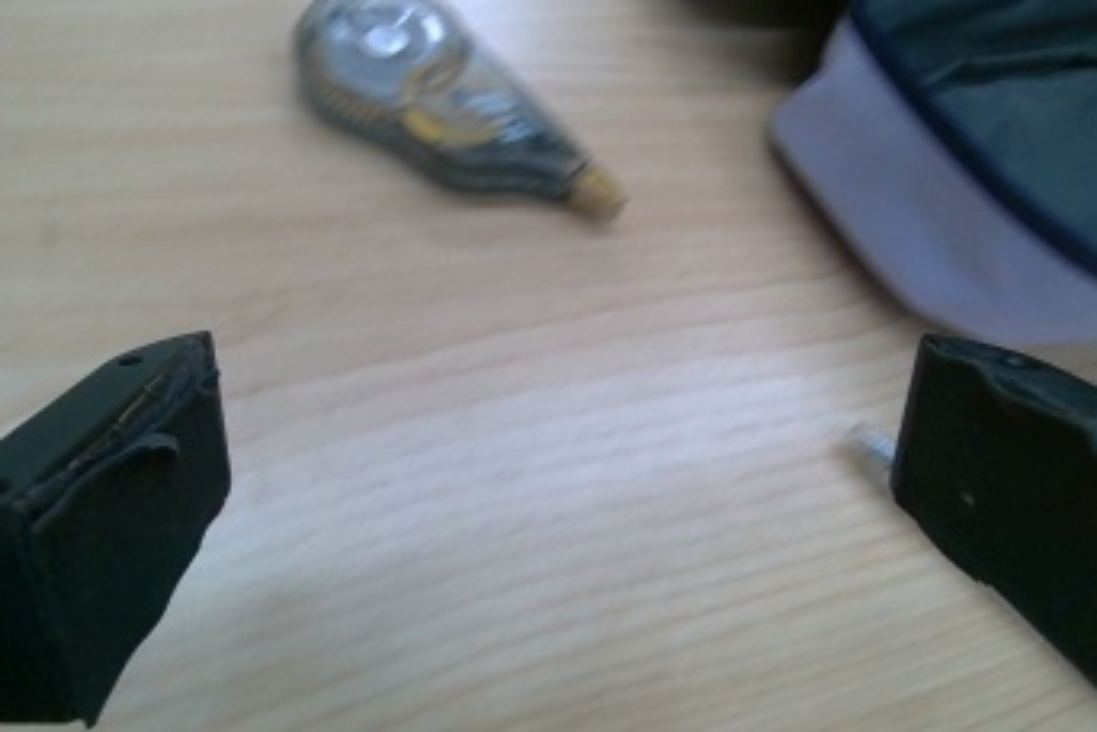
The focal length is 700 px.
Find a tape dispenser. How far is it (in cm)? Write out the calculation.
Pixel: (450, 97)
Endpoints: (301, 14), (623, 195)
Span in the image = √((623 - 301)² + (195 - 14)²) = 369 px
Real span ≈ 10.0 cm
Depth = focal length · real span / span in the image = 700 · 10.0 / 369 = 19.0 cm
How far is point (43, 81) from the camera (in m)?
0.186
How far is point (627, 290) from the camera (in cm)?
17.9
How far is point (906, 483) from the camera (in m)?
0.084
